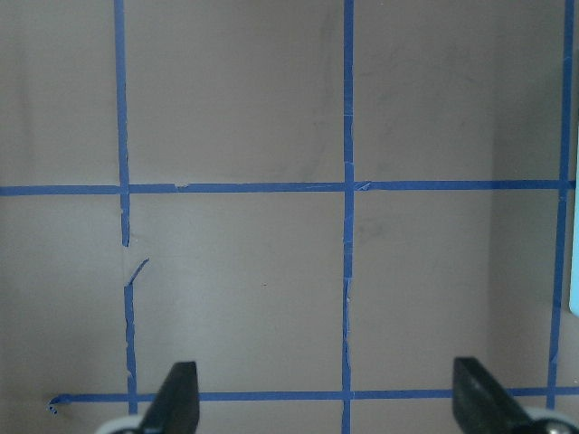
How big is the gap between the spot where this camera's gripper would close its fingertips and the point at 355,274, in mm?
321

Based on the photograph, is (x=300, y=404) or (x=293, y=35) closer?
(x=293, y=35)

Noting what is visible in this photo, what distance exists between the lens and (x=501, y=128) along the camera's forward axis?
0.459 meters

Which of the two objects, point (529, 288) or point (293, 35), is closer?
point (293, 35)

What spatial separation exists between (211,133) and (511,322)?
0.401 metres

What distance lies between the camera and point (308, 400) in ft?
1.608

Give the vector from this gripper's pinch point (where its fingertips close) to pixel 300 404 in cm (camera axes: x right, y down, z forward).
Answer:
(-0.1, 16.1, 33.0)

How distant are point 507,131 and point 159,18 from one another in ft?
1.293

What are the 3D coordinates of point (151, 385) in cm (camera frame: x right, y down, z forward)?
(-16.2, 19.5, 48.6)

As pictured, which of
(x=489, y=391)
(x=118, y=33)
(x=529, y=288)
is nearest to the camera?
(x=489, y=391)

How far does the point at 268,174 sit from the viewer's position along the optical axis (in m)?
0.463

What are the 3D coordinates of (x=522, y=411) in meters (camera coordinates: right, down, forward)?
(0.062, 0.052, 0.111)

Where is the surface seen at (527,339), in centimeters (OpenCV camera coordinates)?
(27.3, 14.2, 48.4)

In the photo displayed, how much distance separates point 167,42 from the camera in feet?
1.469

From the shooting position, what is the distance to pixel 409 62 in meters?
0.452

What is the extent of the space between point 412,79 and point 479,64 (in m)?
0.073

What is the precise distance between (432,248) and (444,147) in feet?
0.367

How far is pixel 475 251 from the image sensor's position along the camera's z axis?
473 millimetres

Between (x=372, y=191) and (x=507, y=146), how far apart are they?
15.5cm

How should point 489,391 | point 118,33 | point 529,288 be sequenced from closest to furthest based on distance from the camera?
point 489,391
point 118,33
point 529,288

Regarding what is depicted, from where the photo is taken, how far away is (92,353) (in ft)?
1.581

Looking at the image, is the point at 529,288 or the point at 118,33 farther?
the point at 529,288

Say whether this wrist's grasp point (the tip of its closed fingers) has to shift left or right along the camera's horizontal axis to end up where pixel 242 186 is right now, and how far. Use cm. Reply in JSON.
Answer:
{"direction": "left", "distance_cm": 6.6}

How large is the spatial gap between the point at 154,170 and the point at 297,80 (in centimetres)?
18.4

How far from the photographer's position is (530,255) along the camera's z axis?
474 millimetres

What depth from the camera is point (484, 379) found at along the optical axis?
0.126 meters

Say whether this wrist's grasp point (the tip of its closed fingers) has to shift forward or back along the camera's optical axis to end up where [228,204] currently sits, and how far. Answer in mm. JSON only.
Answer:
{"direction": "forward", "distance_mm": 306}
